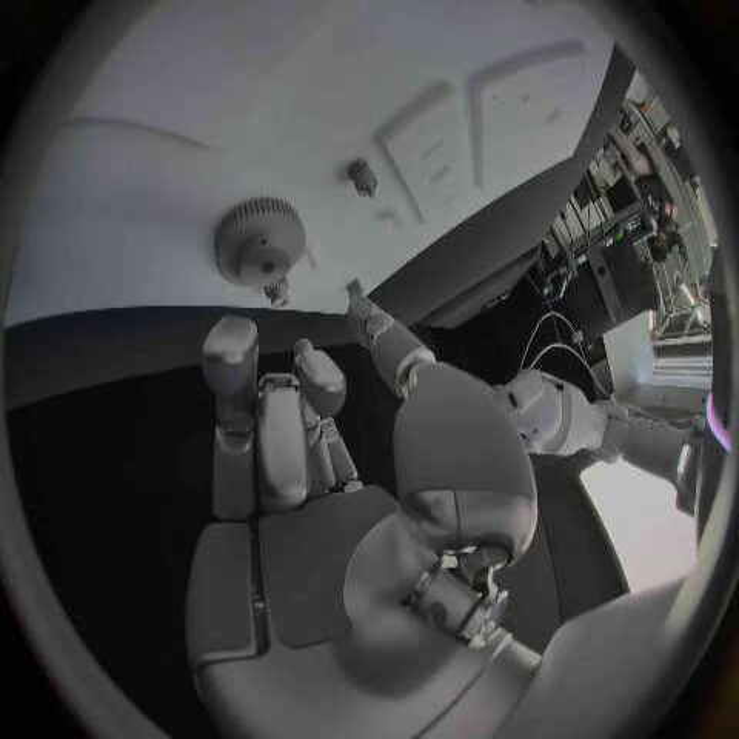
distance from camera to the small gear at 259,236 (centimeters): 10.3
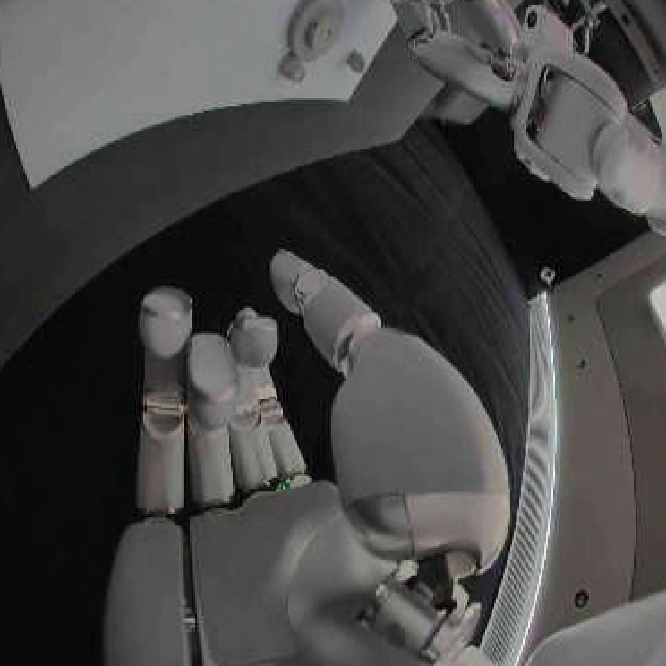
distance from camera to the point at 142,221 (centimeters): 20.2
